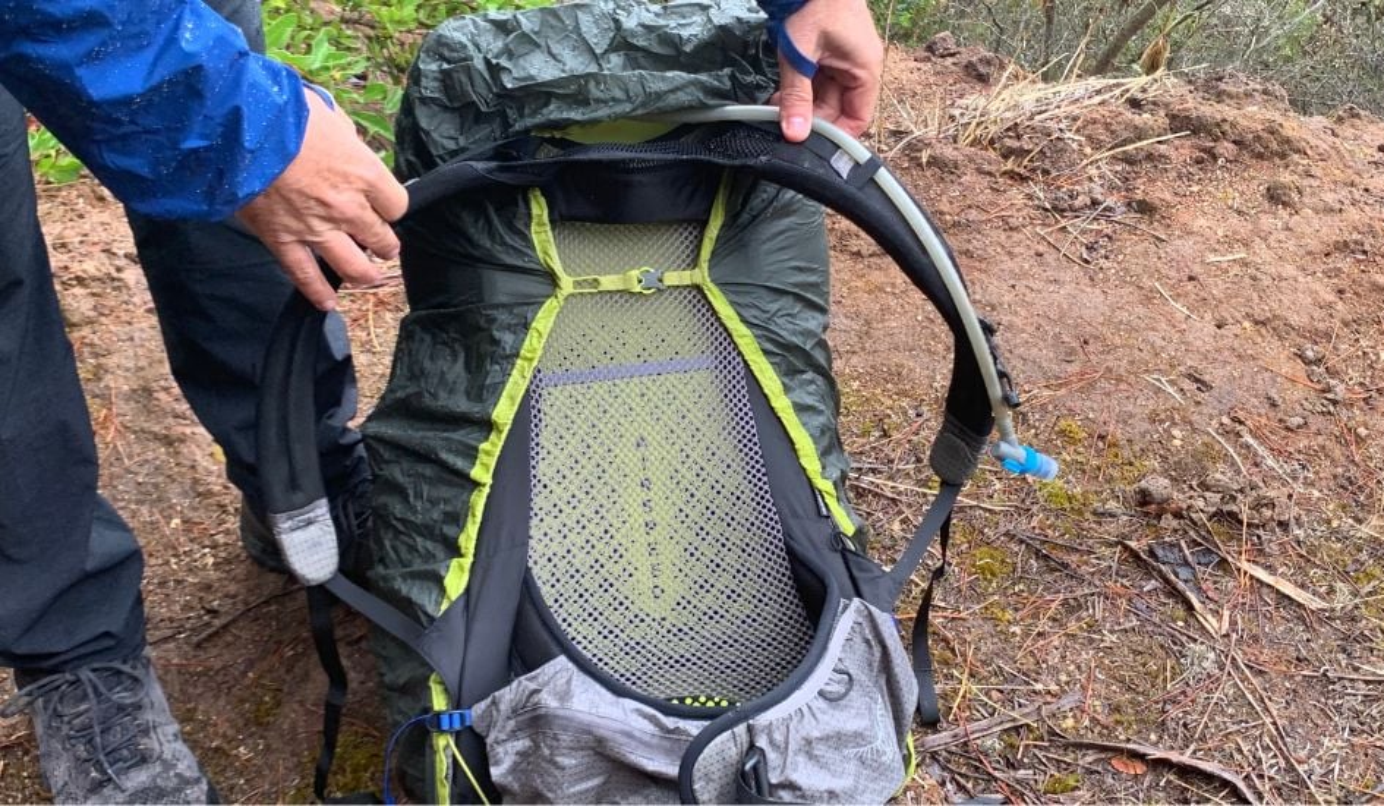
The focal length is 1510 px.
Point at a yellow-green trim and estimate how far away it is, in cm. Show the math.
Position in the image: (765, 368)
Endpoints: (712, 204), (847, 535)
Span in the image = √((847 - 712)² + (535 - 204)²) = 357 px
True span ≈ 28.6 cm
Distance from the camera = focal length × true span / span in the image = 1510 × 28.6 / 357 = 121.0 cm
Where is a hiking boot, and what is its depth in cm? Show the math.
Position in the image: (340, 518)
Endpoints: (240, 544), (369, 519)
Span in the image = √((369 - 240)² + (544 - 519)²) = 131 px
True span ≈ 11.6 cm
Distance from the camera = focal length × true span / span in the image = 1510 × 11.6 / 131 = 133.7 cm
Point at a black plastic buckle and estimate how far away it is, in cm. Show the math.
Position in the image: (1001, 367)
Endpoints: (981, 317), (1015, 408)
Span in the image = √((1015 - 981)² + (408 - 317)²) = 97 px
True span ≈ 7.2 cm
Distance from the camera = focal length × true span / span in the image = 1510 × 7.2 / 97 = 112.1 cm
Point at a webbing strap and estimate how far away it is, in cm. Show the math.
Position in the image: (907, 572)
Endpoints: (919, 718), (945, 484)
Span in the image = √((945 - 919)² + (718 - 484)²) = 235 px
True span ≈ 18.4 cm
Distance from the camera = focal length × true span / span in the image = 1510 × 18.4 / 235 = 118.2 cm
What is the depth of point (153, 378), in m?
1.59
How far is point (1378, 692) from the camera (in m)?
1.32
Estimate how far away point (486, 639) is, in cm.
110.2
